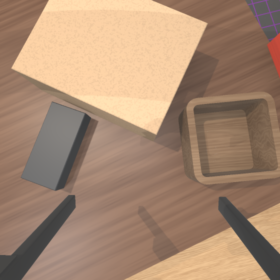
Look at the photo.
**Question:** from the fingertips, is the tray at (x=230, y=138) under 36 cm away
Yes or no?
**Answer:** Yes.

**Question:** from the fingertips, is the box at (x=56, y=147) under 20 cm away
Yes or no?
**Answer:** Yes.

